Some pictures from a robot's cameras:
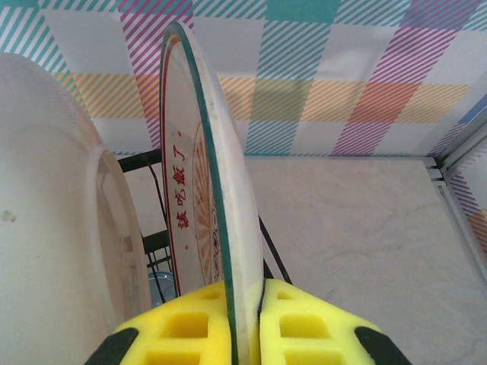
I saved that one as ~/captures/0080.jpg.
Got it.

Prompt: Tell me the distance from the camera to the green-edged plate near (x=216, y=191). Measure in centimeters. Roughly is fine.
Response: 6

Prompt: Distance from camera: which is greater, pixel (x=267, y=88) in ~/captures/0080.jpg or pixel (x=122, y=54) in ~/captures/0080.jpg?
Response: pixel (x=267, y=88) in ~/captures/0080.jpg

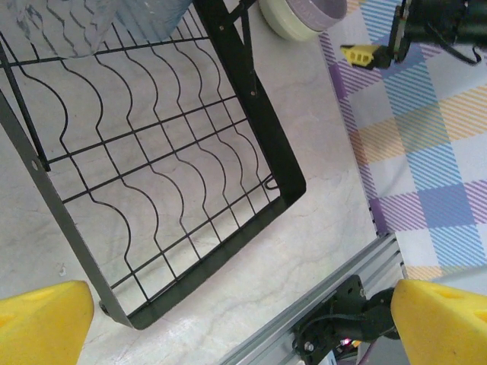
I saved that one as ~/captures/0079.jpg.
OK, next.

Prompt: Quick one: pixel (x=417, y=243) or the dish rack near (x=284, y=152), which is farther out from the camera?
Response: pixel (x=417, y=243)

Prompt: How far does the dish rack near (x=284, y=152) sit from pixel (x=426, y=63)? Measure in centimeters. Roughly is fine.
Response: 42

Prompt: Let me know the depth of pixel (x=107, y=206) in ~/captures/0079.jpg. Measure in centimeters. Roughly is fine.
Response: 31

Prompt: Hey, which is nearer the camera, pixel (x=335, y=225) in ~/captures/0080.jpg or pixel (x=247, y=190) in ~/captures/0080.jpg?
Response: pixel (x=247, y=190) in ~/captures/0080.jpg

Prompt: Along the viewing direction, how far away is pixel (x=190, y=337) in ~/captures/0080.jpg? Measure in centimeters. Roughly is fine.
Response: 7

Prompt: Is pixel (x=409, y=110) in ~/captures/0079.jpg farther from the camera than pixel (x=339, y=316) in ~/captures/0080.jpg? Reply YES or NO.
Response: YES

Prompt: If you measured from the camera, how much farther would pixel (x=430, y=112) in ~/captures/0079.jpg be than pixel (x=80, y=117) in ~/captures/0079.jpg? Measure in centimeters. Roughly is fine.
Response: 31

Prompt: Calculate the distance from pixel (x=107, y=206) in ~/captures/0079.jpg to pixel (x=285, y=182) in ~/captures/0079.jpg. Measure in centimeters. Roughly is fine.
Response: 24

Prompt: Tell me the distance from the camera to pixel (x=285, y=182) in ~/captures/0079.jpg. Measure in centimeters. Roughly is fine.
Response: 44

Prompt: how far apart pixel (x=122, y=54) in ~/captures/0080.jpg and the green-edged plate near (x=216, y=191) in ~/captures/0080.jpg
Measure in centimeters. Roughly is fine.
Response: 40

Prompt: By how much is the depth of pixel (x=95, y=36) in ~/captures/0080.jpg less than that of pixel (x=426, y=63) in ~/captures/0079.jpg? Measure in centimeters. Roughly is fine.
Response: 23

